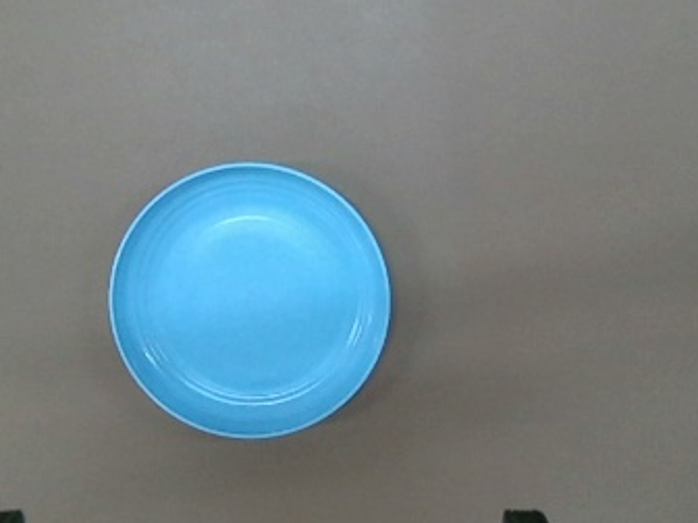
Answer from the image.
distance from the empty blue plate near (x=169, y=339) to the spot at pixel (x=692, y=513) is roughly 16.4 inches
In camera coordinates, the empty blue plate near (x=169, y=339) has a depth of 23.0 inches.
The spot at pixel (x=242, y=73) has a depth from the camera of 22.2 inches.
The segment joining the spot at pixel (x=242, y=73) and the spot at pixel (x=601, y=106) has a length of 10.2 inches.
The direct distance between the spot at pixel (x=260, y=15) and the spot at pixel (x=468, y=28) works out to 5.8 inches.
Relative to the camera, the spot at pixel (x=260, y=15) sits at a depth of 22.0 inches.
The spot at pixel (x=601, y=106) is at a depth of 22.8 inches.
